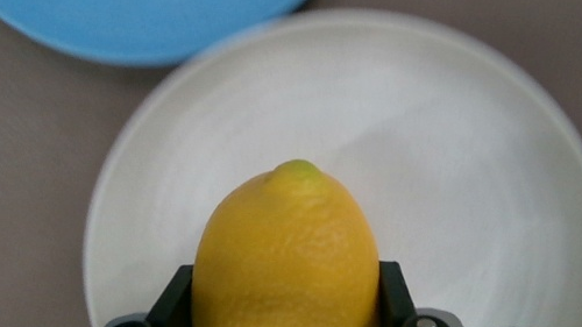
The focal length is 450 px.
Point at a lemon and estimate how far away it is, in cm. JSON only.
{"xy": [288, 267], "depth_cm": 12.0}
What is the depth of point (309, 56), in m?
0.194
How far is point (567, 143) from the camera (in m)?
0.187
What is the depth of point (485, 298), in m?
0.209
